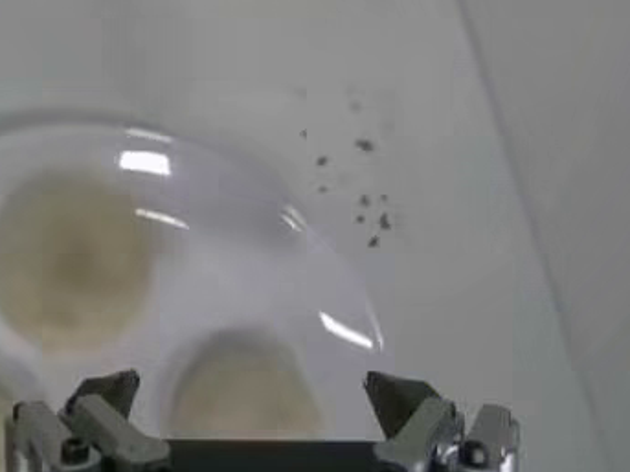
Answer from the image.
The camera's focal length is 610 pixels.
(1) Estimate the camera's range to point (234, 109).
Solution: I'd say 38.8 cm.
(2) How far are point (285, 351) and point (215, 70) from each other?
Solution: That's roughly 18.3 cm.
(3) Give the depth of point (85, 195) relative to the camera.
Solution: It's about 30.0 cm away.
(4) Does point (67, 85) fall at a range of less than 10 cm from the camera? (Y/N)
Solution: N
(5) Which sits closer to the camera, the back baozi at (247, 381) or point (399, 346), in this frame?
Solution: Pretty sure it's the back baozi at (247, 381).
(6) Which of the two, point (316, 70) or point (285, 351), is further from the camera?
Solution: That would be point (316, 70).
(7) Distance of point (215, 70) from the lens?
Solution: 38.9 cm or so.
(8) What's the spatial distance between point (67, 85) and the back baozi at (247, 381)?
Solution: My estimate is 19.4 cm.
